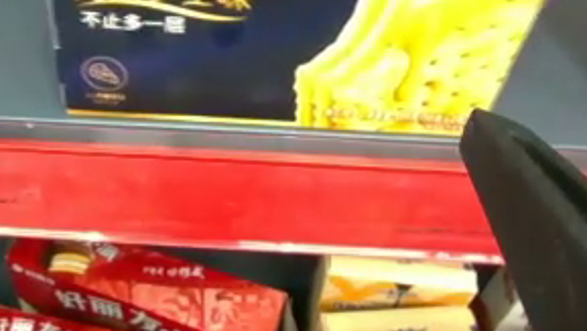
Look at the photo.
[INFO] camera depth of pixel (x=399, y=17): 217 mm.
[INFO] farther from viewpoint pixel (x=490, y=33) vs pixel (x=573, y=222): Pixel (x=490, y=33).
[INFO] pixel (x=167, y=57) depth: 222 mm.
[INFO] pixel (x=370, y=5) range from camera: 213 mm.
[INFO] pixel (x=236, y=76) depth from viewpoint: 229 mm.
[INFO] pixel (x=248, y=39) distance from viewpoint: 219 mm.
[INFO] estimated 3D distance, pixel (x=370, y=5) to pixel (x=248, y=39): 39 mm.
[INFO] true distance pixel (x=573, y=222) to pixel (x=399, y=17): 130 mm.
